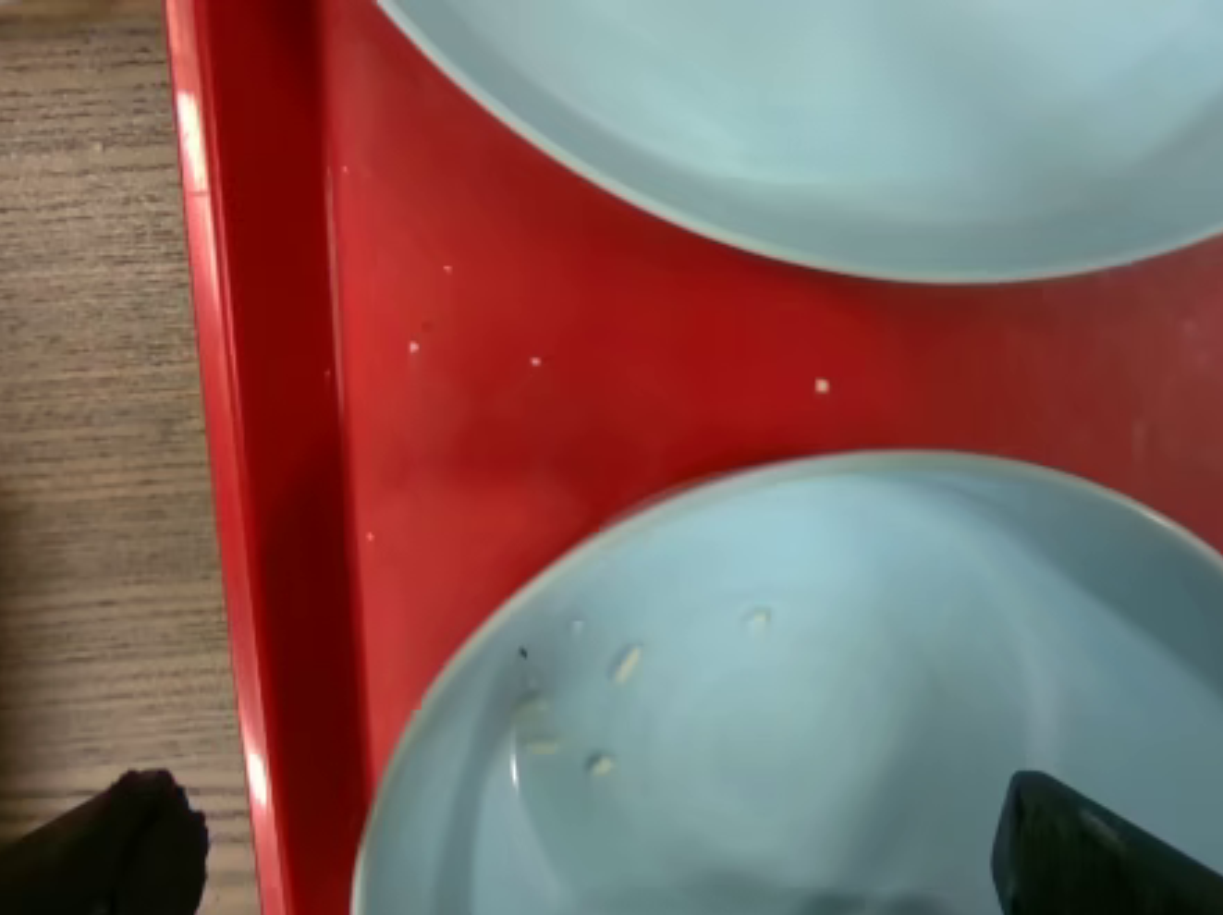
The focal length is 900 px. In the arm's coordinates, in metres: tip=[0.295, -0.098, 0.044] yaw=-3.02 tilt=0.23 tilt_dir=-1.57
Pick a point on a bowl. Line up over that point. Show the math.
Bowl: at (725, 733)
Spot straight below the gripper: (585, 644)
Error right in the picture: about 0.023 m
Error up in the picture: about -0.017 m
Picture right, in the arm's axes = (cos(yaw), sin(yaw)) = (cos(-3.02), sin(-3.02)) = (-0.993, -0.121)
Picture up, in the arm's axes = (-sin(yaw), cos(yaw)) = (0.121, -0.993)
Move = error right * picture right + error up * picture up = 0.023 * (-0.993, -0.121) + (-0.017) * (0.121, -0.993) = (-0.025, 0.014) m
Goal = tip + move = (0.295, -0.098) + (-0.025, 0.014) = (0.270, -0.084) m
Distance to move = sqrt((-0.025)^2 + 0.014^2) = 0.029 m
Lined up already (within 0.02 m)? 0.029 >= 0.02, so no
